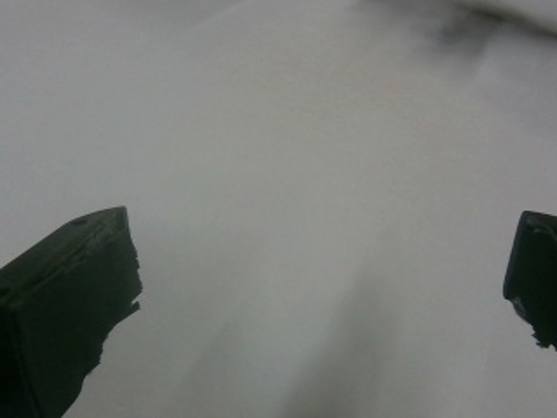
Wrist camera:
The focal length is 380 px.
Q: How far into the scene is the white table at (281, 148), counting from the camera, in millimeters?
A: Estimated at 199 millimeters.
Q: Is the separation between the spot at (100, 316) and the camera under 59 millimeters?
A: No.
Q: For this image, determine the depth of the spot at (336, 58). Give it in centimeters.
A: Its depth is about 26.8 centimeters.
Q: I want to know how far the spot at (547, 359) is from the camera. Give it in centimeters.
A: I'd estimate 15.0 centimeters.
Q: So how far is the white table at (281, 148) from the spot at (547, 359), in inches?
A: About 5.9 inches.
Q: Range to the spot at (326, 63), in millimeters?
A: Roughly 261 millimeters from the viewpoint.
